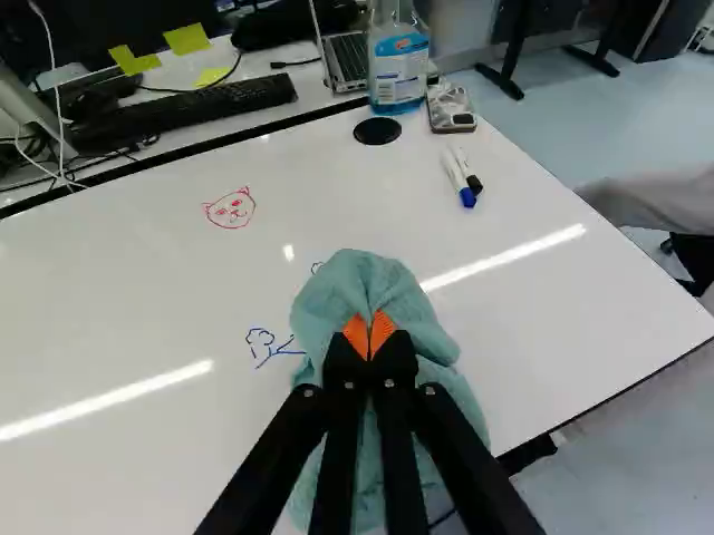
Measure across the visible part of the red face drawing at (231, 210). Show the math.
True size ≈ 7.1 cm
Opposite edges: (209, 220), (254, 202)
Apparent size = sqrt((254 - 209)^2 + (220 - 202)^2) = 48 px
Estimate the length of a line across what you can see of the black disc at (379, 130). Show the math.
True size ≈ 8.7 cm
Opposite edges: (354, 130), (401, 130)
Apparent size = 401 - 354 = 47 px
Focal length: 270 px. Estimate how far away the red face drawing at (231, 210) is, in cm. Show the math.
Distance from the camera = focal length * true size / apparent size = 270 * 7.1 / 48 = 39.9 cm
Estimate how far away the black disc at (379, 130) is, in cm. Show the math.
Distance from the camera = focal length * true size / apparent size = 270 * 8.7 / 47 = 50.0 cm
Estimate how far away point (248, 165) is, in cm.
47.0
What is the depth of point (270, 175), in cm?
45.1
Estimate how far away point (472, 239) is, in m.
0.350
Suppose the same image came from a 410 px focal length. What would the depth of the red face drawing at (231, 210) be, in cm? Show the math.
Distance from the camera = focal length * true size / apparent size = 410 * 7.1 / 48 = 60.6 cm
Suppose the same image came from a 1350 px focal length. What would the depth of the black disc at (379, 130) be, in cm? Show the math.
Distance from the camera = focal length * true size / apparent size = 1350 * 8.7 / 47 = 249.9 cm
